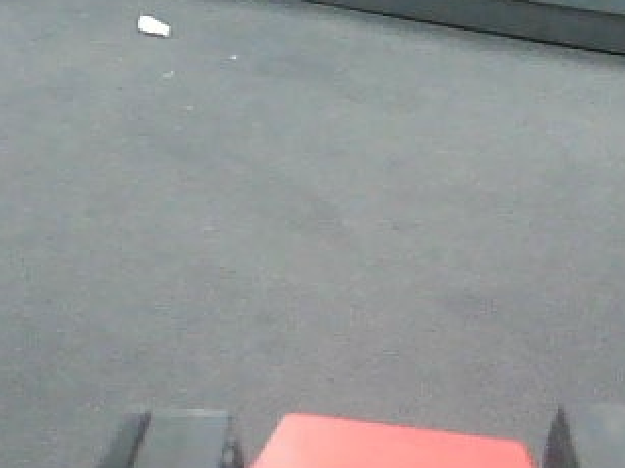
Range to the tiny white scrap near (153, 25)? -> 100.1 centimeters
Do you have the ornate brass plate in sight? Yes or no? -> no
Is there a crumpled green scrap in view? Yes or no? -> no
what is distance between point (110, 15) and point (129, 196) -> 38.0 centimeters
